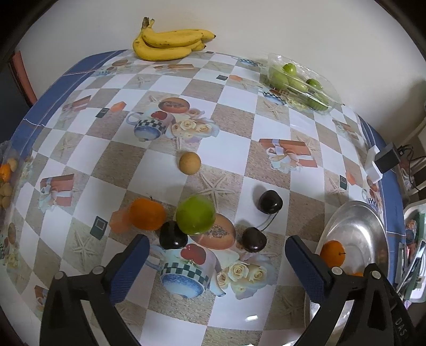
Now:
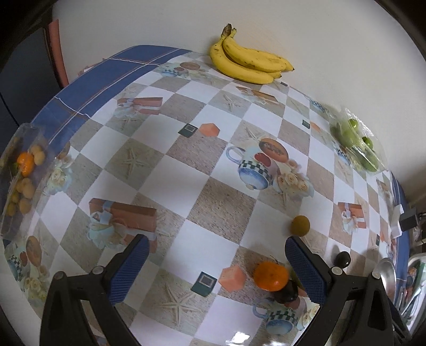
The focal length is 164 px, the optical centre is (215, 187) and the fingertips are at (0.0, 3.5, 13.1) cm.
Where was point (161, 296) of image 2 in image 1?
[73, 241]
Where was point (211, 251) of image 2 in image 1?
[104, 198]
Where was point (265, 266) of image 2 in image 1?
[136, 204]
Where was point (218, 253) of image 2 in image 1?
[108, 198]
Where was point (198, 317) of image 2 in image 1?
[96, 260]
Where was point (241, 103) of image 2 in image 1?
[151, 78]
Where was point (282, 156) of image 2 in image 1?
[181, 108]
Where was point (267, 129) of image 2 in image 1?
[171, 91]
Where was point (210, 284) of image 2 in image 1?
[103, 227]
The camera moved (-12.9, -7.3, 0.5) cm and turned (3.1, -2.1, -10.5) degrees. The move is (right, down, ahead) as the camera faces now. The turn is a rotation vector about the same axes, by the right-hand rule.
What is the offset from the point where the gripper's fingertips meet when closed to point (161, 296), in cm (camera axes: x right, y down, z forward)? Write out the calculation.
Same point in image 1: (73, 241)
Lens distortion: too large to triangulate
Depth by eye ≈ 14.0 cm
Right of the camera ≈ -5.8 cm
Down from the camera ≈ 11.6 cm
Offset = (right, down, depth) - fingertips = (-5.8, 11.6, 14.0) - (0.0, 3.5, 13.1) = (-5.8, 8.1, 0.9) cm
Between the fingers? no
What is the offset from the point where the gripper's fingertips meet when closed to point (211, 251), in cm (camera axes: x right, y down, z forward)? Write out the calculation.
Same point in image 1: (104, 198)
Lens distortion: too large to triangulate
Depth by eye ≈ 17.0 cm
Right of the camera ≈ -0.5 cm
Down from the camera ≈ 7.0 cm
Offset = (right, down, depth) - fingertips = (-0.5, 7.0, 17.0) - (0.0, 3.5, 13.1) = (-0.5, 3.5, 3.9) cm
Between the fingers? no
